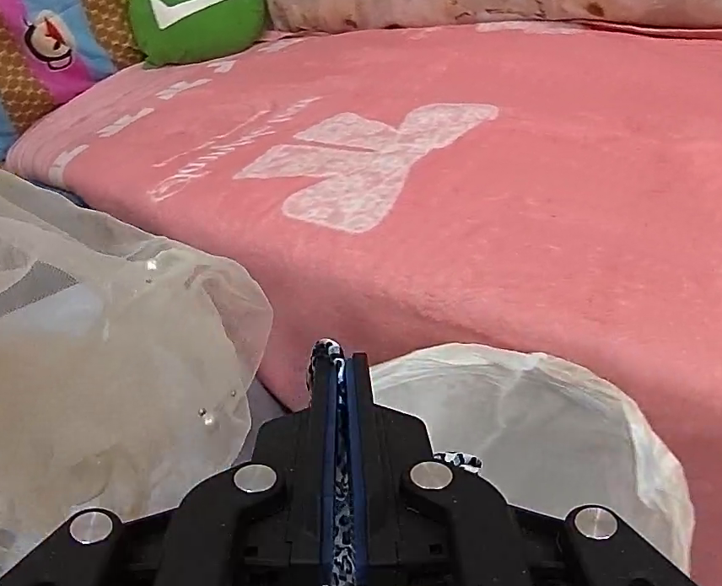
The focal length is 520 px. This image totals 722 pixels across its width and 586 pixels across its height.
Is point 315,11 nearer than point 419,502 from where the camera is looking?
No

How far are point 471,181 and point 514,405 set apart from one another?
0.700 feet

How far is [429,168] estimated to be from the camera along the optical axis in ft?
1.62

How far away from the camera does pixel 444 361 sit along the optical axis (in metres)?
0.34

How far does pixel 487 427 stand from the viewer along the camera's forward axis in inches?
14.42

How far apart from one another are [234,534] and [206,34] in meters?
1.29

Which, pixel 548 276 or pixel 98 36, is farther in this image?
pixel 98 36

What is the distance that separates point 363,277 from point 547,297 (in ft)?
0.47

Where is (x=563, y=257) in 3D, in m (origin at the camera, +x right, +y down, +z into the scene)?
(0.147, -0.024, 0.360)

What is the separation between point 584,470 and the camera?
0.33 m

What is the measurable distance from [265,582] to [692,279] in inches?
13.58

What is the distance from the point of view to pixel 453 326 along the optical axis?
1.184 feet

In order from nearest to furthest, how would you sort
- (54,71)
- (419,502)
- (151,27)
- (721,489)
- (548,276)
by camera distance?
(419,502), (721,489), (548,276), (54,71), (151,27)

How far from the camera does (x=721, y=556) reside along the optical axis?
0.28 meters

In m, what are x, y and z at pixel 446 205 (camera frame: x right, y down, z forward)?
(0.074, -0.075, 0.441)

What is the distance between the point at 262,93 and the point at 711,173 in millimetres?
676

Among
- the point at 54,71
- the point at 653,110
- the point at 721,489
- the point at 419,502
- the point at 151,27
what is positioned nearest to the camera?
the point at 419,502

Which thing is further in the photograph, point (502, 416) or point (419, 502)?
point (502, 416)

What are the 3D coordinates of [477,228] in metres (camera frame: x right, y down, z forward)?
(0.093, -0.050, 0.407)

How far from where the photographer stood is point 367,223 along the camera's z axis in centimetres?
44.4

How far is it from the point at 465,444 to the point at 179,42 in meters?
1.16

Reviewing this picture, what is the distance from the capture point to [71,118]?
982mm

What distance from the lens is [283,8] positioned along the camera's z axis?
3.661ft
